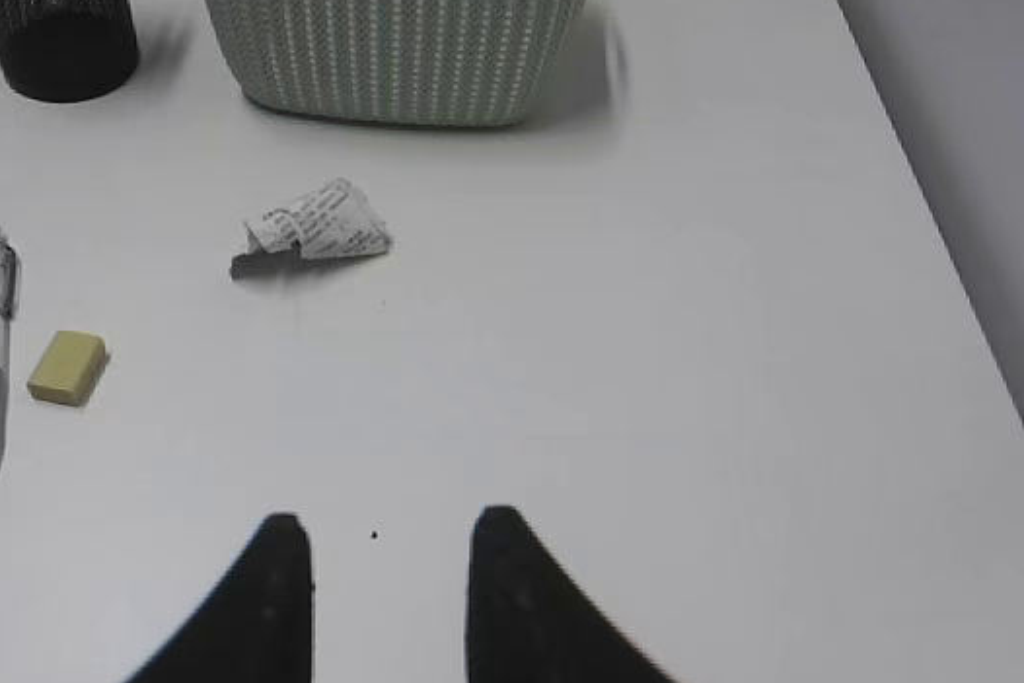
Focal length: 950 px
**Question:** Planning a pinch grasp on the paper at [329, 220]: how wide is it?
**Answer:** roughly 31 millimeters

